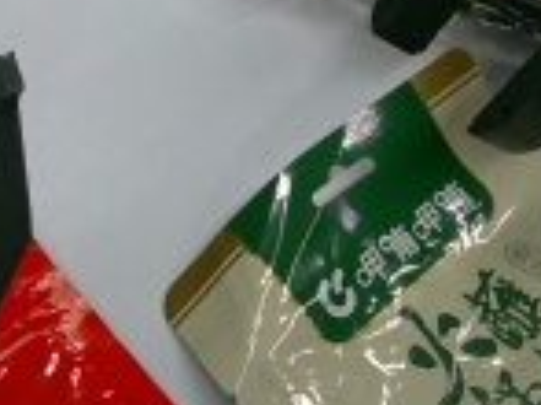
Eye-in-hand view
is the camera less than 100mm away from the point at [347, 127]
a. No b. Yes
a
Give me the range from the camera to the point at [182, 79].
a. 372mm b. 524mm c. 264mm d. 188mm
c
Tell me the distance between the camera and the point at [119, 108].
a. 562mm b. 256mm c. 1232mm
b
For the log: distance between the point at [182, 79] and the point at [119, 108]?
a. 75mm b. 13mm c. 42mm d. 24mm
d
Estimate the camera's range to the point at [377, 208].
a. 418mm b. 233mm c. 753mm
b
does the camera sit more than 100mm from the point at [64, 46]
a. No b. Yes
b
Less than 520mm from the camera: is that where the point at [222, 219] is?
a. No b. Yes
b
